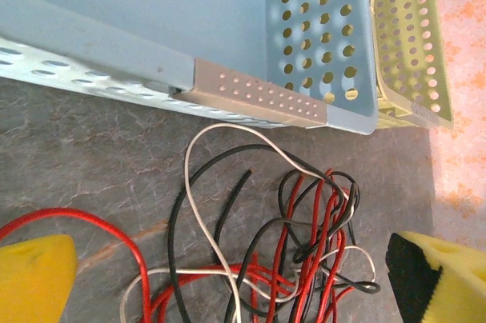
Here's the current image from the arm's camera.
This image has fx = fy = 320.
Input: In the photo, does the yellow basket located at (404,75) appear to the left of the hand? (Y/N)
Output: N
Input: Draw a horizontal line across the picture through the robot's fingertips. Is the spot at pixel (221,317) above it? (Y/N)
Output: N
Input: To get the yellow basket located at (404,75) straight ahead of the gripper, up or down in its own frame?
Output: down
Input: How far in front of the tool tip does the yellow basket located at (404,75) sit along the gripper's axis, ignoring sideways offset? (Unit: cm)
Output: 30.4 cm
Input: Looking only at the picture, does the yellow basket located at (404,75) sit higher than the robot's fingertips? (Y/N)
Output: Y
